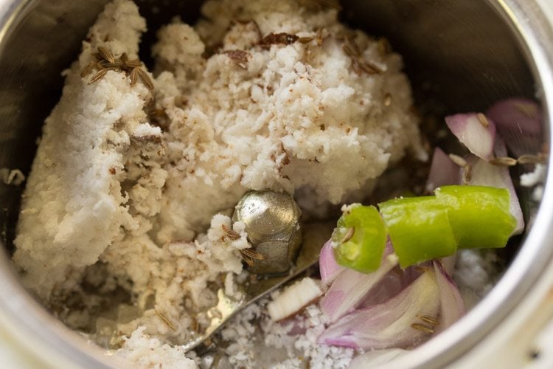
(1) How much is the distance from the red onion slice at pixel <391, 319> to the coconut chunk at pixel <294, 299> (inches)? Just the number.
Solution: 0.7
(2) From this vantage point, how far off is the coconut chunk at pixel <294, 299> (inches)? Just the number.
Solution: 6.0
(3) Along whichever side is longest, how long is the silver nut on blade at pixel <270, 229> (inches)? Just the number.
Solution: 0.5
